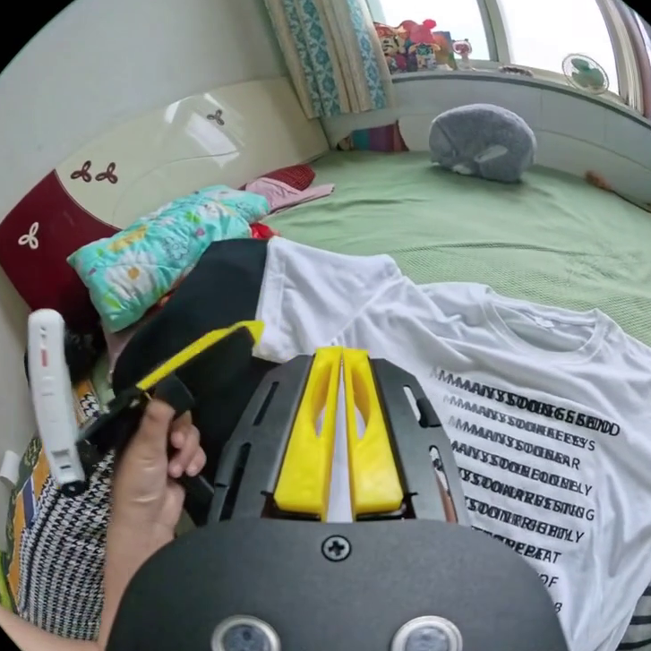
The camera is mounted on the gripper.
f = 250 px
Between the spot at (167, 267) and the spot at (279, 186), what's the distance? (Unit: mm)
646

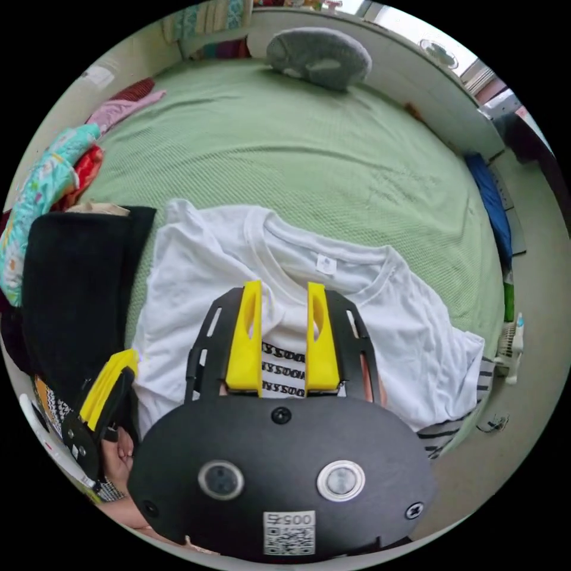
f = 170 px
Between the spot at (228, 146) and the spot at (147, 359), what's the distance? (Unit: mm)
391

